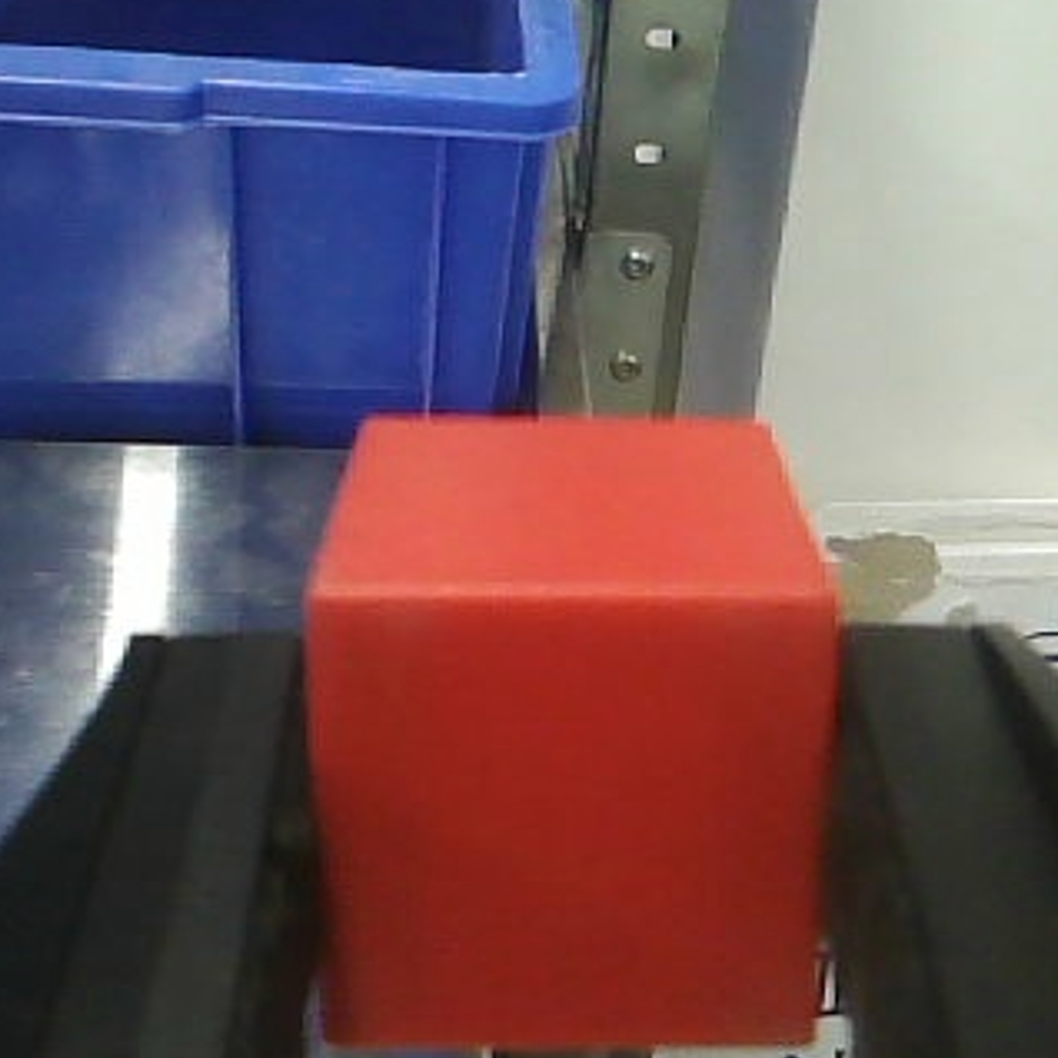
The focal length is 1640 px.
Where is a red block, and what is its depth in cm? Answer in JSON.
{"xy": [577, 617], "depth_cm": 9.6}
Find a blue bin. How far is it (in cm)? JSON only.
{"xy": [207, 184], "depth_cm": 51.5}
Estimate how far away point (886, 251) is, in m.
0.798
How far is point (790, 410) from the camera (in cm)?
83.2
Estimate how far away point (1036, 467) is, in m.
0.863
